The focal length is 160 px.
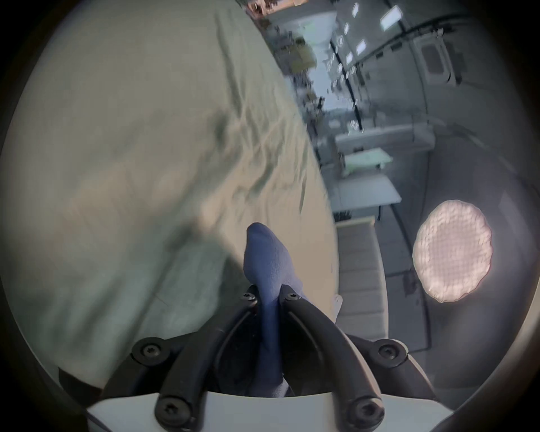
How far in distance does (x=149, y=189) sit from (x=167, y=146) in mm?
55

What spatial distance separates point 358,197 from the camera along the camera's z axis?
2952mm

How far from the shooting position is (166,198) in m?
0.140

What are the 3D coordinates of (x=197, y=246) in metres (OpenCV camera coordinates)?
(-0.082, 0.033, 0.167)

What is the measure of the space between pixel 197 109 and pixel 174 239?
0.595 feet

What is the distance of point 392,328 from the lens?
11.256 ft

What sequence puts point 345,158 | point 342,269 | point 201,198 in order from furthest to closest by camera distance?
1. point 345,158
2. point 342,269
3. point 201,198

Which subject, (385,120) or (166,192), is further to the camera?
(385,120)

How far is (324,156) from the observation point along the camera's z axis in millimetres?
5542

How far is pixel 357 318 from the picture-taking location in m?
0.759

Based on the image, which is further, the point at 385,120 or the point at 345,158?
the point at 385,120

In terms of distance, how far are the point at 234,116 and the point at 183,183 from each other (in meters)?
0.188

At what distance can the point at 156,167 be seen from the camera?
5.12 inches

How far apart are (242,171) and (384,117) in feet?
27.096

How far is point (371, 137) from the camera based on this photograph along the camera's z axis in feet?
15.615

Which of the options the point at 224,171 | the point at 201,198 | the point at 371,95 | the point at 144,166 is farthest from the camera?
the point at 371,95

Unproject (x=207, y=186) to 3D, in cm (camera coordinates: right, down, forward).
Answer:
(-8.0, -3.9, 19.1)

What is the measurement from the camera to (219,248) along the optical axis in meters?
0.182

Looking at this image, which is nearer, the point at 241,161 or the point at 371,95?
the point at 241,161

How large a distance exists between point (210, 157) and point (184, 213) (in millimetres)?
91

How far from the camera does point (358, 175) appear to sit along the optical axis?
3.674 metres

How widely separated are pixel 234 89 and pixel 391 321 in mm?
6569

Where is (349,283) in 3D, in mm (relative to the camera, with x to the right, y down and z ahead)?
(538, 458, 947)
